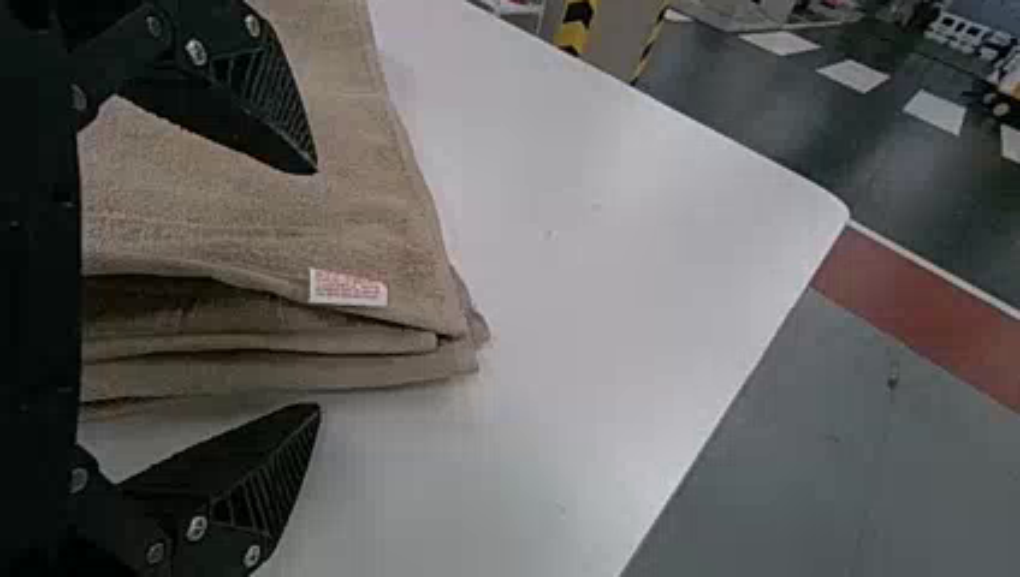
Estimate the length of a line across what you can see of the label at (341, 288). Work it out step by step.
Physical span ≈ 3.0 cm
Endpoints: (309, 285), (388, 294)
Apparent span = √((388 - 309)² + (294 - 285)²) = 80 px
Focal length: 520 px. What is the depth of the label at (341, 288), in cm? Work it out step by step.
Distance from the camera = focal length · physical span / apparent span = 520 · 3.0 / 80 = 19.5 cm
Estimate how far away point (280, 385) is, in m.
0.193
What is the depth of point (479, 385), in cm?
22.1
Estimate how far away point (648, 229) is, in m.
0.358
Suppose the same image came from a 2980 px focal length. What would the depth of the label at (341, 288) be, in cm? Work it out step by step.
Distance from the camera = focal length · physical span / apparent span = 2980 · 3.0 / 80 = 111.8 cm
